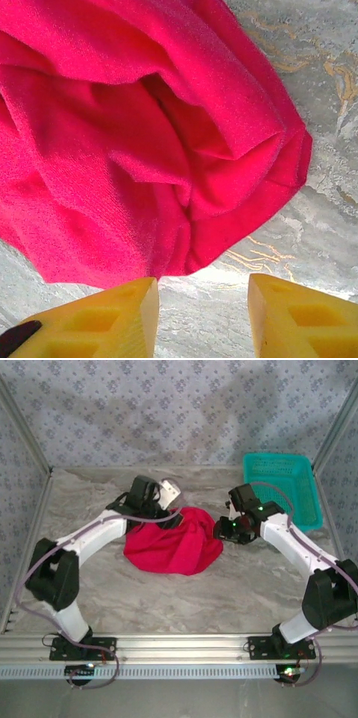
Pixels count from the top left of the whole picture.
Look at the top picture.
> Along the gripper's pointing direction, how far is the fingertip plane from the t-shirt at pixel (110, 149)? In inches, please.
1.8 inches.
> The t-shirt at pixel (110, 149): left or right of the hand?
Left.
